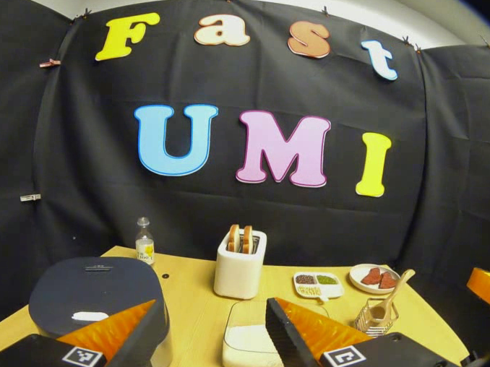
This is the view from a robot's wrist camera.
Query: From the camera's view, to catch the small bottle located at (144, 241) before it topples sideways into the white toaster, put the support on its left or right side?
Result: right
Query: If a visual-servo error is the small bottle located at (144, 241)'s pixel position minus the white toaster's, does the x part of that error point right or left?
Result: left
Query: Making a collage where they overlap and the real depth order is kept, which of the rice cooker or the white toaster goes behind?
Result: the white toaster
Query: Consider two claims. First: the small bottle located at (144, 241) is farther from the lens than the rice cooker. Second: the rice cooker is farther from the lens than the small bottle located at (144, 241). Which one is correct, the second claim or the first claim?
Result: the first claim
